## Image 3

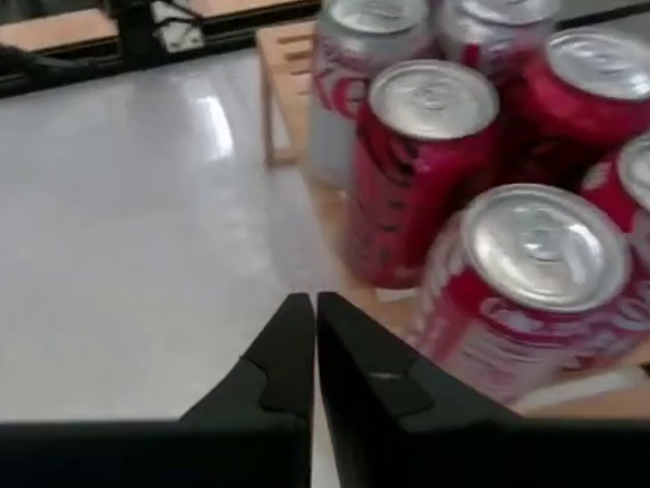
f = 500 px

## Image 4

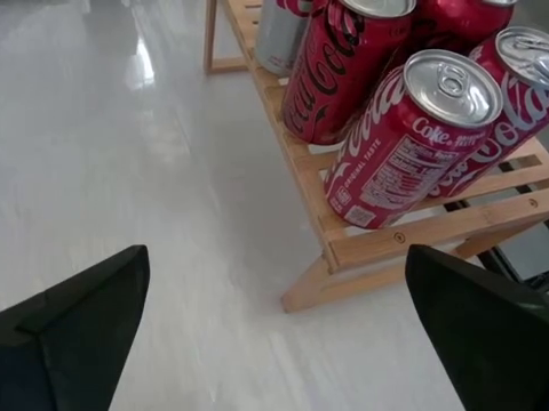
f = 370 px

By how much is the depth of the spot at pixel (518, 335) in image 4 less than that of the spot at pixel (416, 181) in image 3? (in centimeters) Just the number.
15
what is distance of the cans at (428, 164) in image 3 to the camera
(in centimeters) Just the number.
22
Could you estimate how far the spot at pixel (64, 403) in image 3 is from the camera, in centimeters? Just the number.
42
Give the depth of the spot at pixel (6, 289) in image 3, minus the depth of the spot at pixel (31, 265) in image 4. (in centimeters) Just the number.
10
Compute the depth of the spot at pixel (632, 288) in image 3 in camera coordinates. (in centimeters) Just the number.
22
